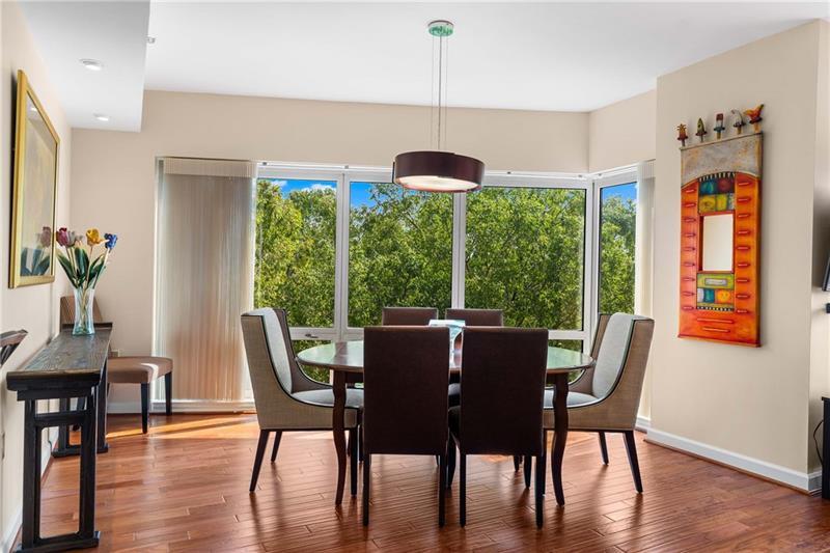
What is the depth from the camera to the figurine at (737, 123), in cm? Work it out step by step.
Edges: (737, 109), (740, 134)
Physical size across the line of sight: about 16.7 cm
Size in the image = sqrt((740 - 737)^2 + (134 - 109)^2) = 25 px
Focal length: about 550 px
Depth = focal length * physical size / size in the image = 550 * 16.7 / 25 = 367.4 cm
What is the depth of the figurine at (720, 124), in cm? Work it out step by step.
Edges: (717, 113), (720, 138)
Physical size across the line of sight: about 17.1 cm
Size in the image = sqrt((720 - 717)^2 + (138 - 113)^2) = 25 px
Depth = focal length * physical size / size in the image = 550 * 17.1 / 25 = 376.2 cm
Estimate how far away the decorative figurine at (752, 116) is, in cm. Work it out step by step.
Edges: (760, 103), (756, 132)
Physical size across the line of sight: about 19.1 cm
Size in the image = sqrt((760 - 756)^2 + (132 - 103)^2) = 29 px
Depth = focal length * physical size / size in the image = 550 * 19.1 / 29 = 362.2 cm
